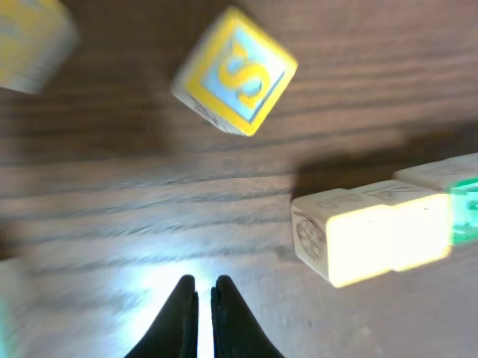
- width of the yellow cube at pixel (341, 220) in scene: 4.0 cm
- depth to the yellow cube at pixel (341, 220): 12.7 cm
